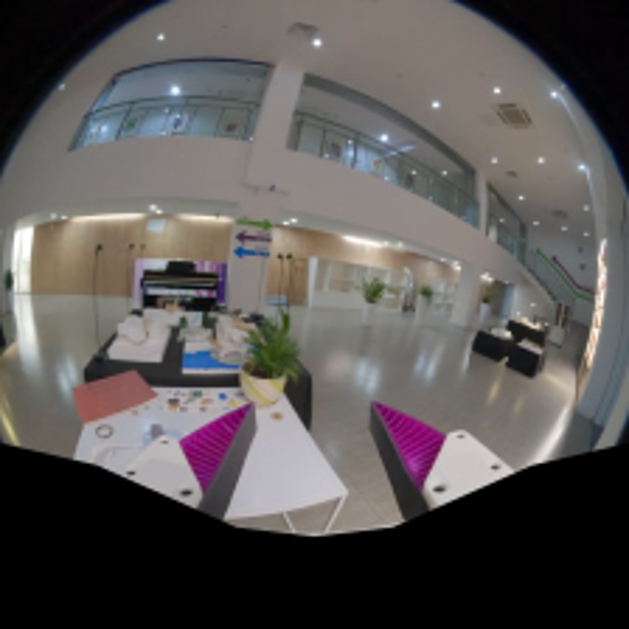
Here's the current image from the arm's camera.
Is the small white table near x=282, y=473 more remote from the camera than the shiny floor near x=366, y=366? Answer yes or no. Answer: No
Depth reading at the spot at pixel x=383, y=374? (in m) Leave out the unit. Answer: 3.20
Determine the distance from the potted green plant near x=273, y=355 to the shiny floor near x=366, y=366. (in m) Leave out the unit. Answer: 2.77
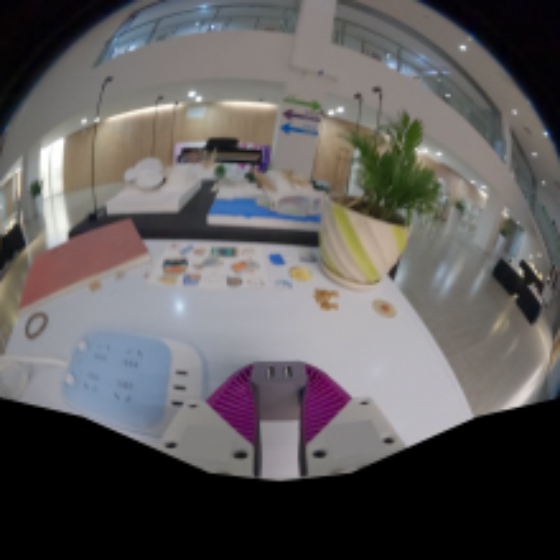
Is the white counter near x=250, y=327 more remote from the camera than the spot at pixel x=441, y=299? Answer yes or no. Answer: No
Depth reading at the spot at pixel x=413, y=378? (in m) Leave out the unit. Answer: 0.25
Determine the distance from the white counter near x=250, y=327 to the spot at pixel x=441, y=299. (in m) Leave out the unit. Answer: 2.51
